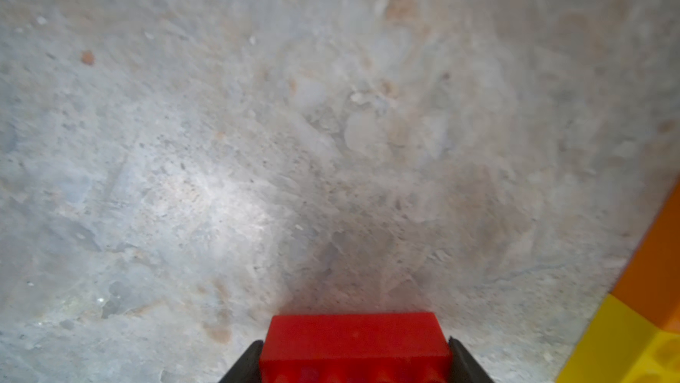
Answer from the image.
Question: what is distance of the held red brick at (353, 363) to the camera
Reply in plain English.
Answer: About 8.2 cm.

